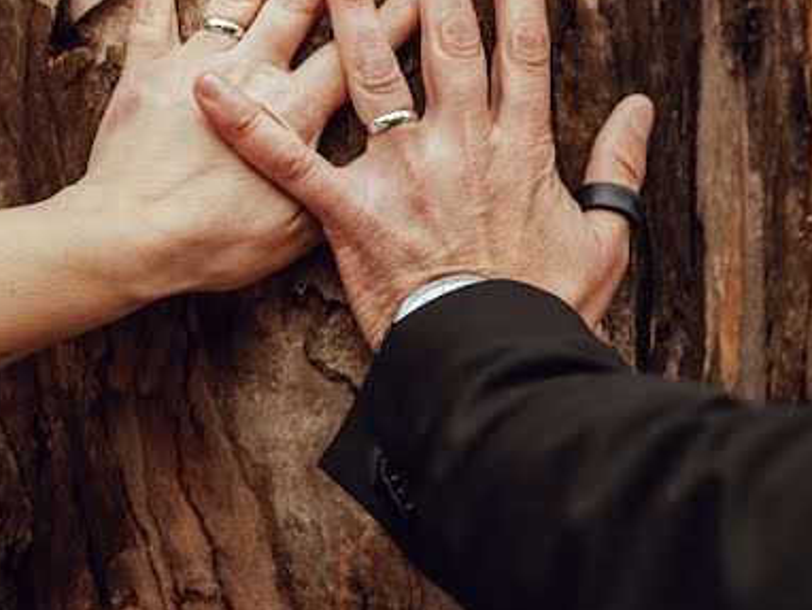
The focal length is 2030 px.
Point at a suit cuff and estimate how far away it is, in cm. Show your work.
Position in the image: (436, 390)
Endpoints: (343, 489), (534, 287)
Size in the image = √((534 - 343)² + (489 - 287)²) = 278 px
True size ≈ 11.5 cm
Distance from the camera = focal length · true size / size in the image = 2030 · 11.5 / 278 = 84.0 cm
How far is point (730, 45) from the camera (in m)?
0.97
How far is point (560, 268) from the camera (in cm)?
90.0
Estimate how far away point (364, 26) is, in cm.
90.3
